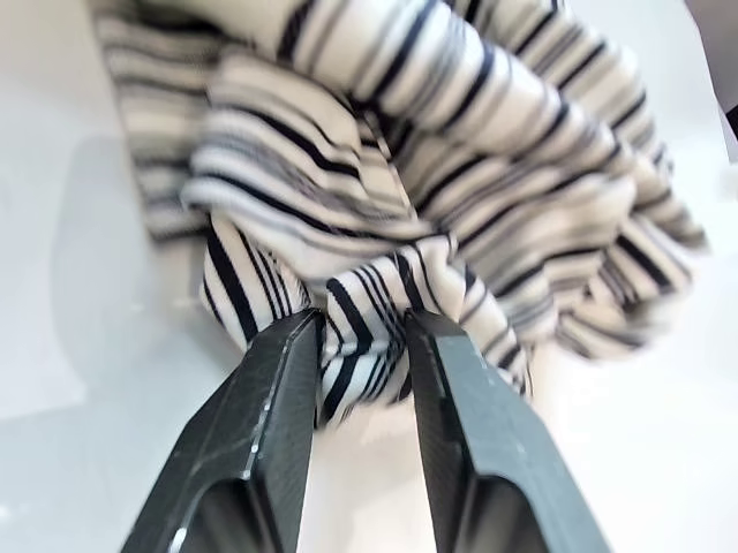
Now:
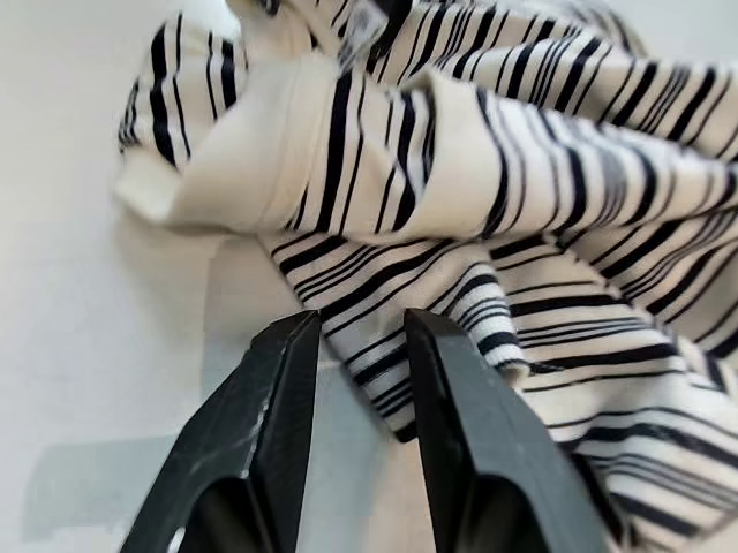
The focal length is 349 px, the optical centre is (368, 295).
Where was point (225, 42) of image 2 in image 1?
out of view
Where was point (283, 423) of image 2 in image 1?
on the gripper
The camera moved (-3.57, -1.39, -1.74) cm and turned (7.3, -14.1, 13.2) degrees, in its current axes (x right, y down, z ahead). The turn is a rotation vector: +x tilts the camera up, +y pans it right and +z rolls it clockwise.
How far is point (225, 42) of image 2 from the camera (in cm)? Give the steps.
Match in image 1: out of view, so can't triangulate
Depth: about 12.1 cm
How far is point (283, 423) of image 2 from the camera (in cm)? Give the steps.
Match in image 1: it moves with the camera, so can't triangulate
Depth: about 6.3 cm
